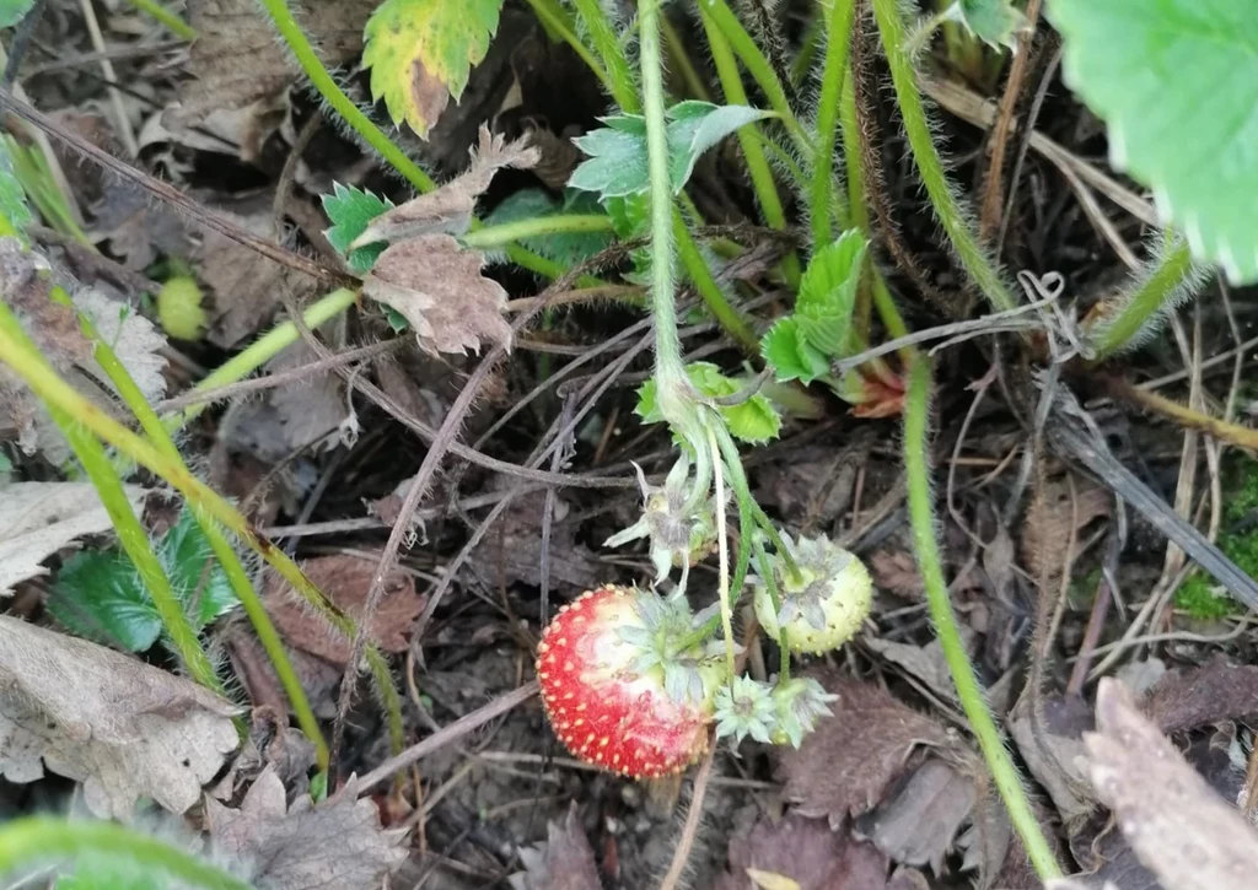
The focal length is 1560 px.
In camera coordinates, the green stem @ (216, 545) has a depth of 23 cm.
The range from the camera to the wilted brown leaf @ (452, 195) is 23 cm.
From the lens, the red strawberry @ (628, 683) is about 22 cm away.
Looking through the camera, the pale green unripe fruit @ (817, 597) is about 23 cm away.
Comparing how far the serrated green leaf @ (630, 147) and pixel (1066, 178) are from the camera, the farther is pixel (1066, 178).
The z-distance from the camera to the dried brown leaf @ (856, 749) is 25 cm.
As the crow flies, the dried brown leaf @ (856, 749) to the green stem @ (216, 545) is 10 cm.
